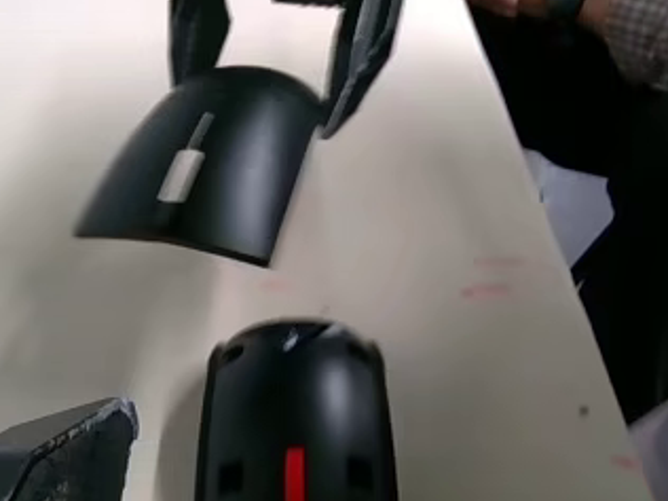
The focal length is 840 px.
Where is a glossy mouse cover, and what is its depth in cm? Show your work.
Position in the image: (299, 442)
Opposite edges: (199, 440), (392, 440)
Span in the image = 392 - 199 = 193 px
Physical span ≈ 5.8 cm
Depth = focal length × physical span / span in the image = 840 × 5.8 / 193 = 25.2 cm
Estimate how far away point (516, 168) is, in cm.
41.5
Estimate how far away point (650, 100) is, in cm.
83.3
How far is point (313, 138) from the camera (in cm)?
26.6
